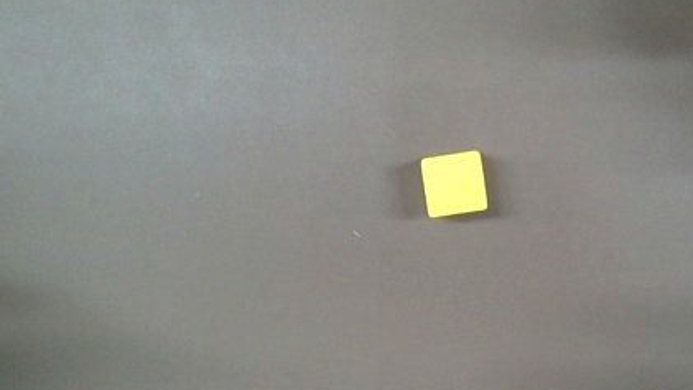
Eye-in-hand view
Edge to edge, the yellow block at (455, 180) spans 0.049 m.
